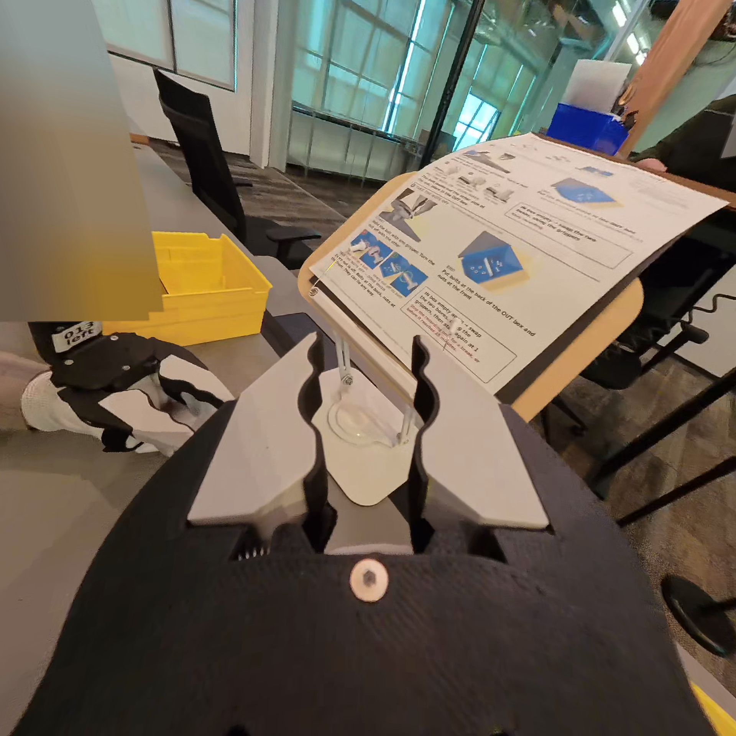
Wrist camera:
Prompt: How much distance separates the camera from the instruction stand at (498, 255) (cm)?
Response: 33 centimeters

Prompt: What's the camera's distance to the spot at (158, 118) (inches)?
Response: 152 inches

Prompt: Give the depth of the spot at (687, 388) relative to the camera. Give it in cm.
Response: 283 centimeters

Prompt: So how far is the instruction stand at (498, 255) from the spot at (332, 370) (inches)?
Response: 13 inches

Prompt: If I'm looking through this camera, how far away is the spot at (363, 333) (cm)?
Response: 36 centimeters

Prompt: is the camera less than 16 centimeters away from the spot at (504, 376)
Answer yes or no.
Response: no

